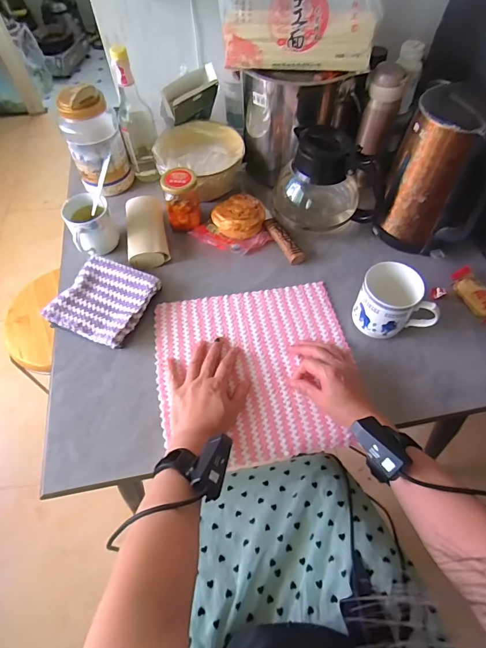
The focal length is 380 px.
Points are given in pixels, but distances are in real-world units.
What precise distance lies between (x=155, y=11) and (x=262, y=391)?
2.508 ft

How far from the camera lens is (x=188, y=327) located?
631 mm

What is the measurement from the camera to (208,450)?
1.424ft

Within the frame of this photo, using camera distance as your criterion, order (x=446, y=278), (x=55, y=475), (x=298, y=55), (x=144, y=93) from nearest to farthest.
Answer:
(x=55, y=475) → (x=298, y=55) → (x=446, y=278) → (x=144, y=93)

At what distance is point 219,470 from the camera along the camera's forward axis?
0.412 m

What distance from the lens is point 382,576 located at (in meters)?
0.506

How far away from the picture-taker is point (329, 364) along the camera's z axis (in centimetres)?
53.1

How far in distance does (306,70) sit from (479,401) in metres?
0.584

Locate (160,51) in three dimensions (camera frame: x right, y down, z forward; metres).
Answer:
(-0.174, -0.576, 0.800)

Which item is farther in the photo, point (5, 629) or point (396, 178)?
point (5, 629)

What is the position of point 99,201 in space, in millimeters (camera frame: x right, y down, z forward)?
(-256, -219, 675)

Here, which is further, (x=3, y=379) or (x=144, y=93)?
(x=3, y=379)

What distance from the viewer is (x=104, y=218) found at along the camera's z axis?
2.182ft

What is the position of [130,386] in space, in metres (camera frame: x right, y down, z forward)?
(-0.172, 0.095, 0.576)

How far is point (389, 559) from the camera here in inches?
20.82

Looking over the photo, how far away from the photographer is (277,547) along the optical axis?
55.0 centimetres

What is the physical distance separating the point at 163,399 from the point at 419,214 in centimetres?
51.2

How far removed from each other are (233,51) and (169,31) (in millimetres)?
272

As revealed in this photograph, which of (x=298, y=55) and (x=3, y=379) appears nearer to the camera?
(x=298, y=55)

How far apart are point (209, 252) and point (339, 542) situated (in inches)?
20.52

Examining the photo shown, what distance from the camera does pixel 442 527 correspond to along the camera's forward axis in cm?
37.7

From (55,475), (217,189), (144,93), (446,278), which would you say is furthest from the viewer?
(144,93)

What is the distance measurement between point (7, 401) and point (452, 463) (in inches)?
57.19
